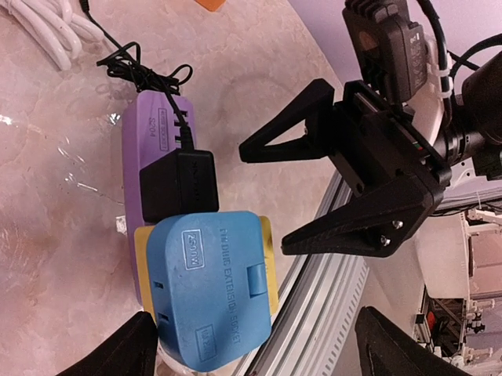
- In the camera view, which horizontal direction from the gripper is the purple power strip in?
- Left
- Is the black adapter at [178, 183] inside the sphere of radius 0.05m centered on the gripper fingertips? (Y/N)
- N
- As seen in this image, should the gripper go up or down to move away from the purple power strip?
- Down
